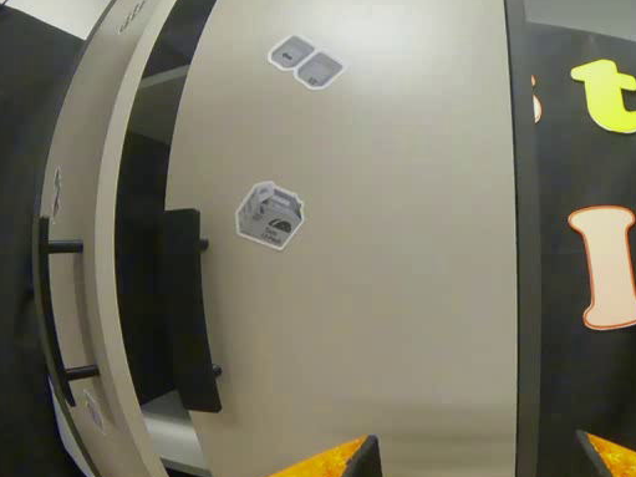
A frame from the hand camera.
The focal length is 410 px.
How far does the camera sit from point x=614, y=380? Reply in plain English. About 62.2 cm.
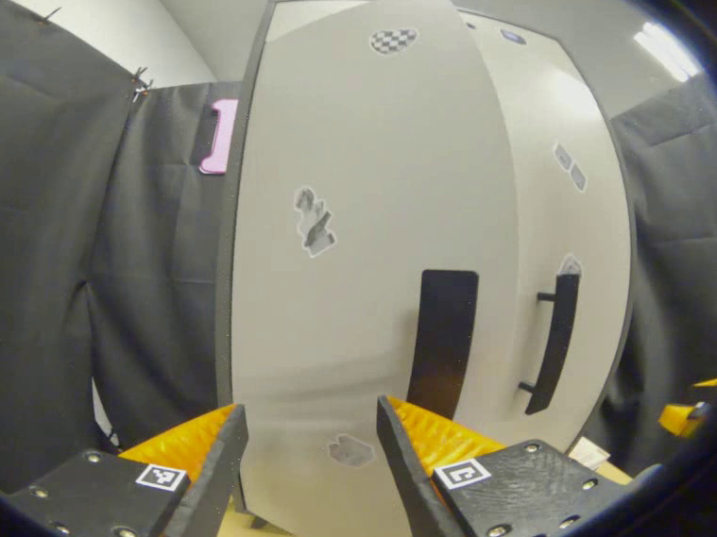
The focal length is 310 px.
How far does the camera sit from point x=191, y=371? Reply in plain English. About 75.7 cm.
